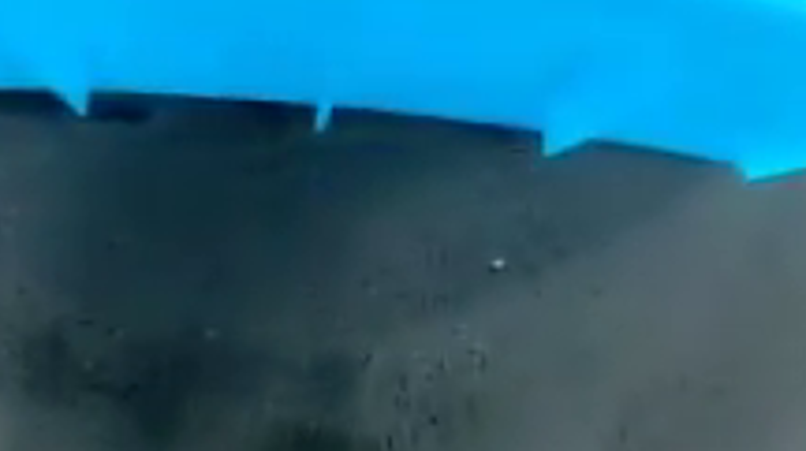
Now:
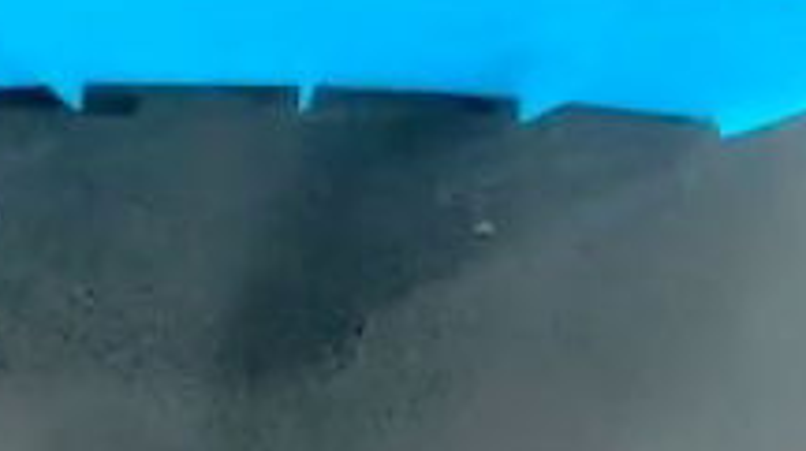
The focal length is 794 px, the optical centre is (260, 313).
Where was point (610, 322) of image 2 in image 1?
[622, 362]
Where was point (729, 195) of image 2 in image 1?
[749, 237]
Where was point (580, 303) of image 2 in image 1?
[592, 342]
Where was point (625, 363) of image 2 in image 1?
[634, 405]
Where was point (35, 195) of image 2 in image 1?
[37, 201]
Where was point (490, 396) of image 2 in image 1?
[496, 433]
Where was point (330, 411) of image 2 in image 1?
[330, 441]
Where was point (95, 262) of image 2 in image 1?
[95, 274]
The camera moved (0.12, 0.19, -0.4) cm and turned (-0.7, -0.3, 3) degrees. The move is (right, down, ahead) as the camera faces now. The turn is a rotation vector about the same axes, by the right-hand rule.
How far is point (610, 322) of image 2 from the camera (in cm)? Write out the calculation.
Same point in image 1: (622, 362)
Lens distortion: too large to triangulate
Estimated depth ≈ 11.7 cm
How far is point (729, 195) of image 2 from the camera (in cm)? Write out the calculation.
Same point in image 1: (749, 237)
Lens distortion: too large to triangulate
Estimated depth ≈ 11.6 cm
